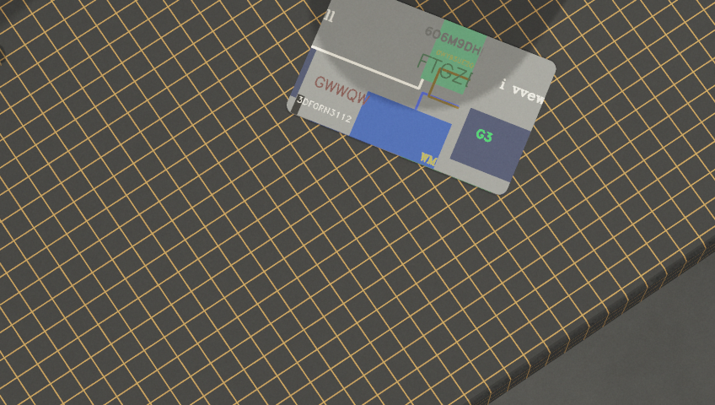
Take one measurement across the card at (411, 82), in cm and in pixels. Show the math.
Physical span ~ 8.6 cm
Endpoints: (312, 43), (530, 130)
Span in the image = sqrt((530 - 312)**2 + (130 - 43)**2) = 235 px
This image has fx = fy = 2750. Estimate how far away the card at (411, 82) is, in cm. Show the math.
Depth = focal length * physical span / span in the image = 2750 * 8.6 / 235 = 100.6 cm
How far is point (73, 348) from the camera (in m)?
0.980
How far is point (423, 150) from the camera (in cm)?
99.6
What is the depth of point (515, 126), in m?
0.998
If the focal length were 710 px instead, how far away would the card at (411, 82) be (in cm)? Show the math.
Depth = focal length * physical span / span in the image = 710 * 8.6 / 235 = 26.0 cm
